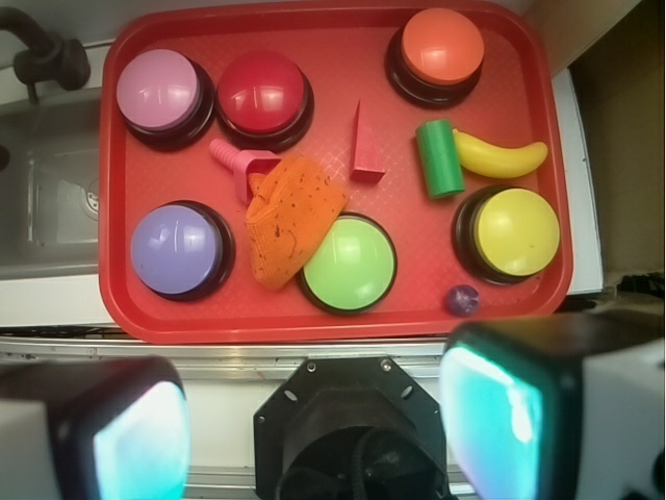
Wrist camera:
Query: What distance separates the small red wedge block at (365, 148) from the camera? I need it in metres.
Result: ~0.273 m
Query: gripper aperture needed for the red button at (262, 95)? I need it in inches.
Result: ~2.9 in
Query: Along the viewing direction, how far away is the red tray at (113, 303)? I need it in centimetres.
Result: ~28.9 cm
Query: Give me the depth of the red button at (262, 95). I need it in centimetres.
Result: ~27.0 cm
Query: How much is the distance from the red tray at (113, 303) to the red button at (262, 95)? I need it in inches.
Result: ~8.5 in
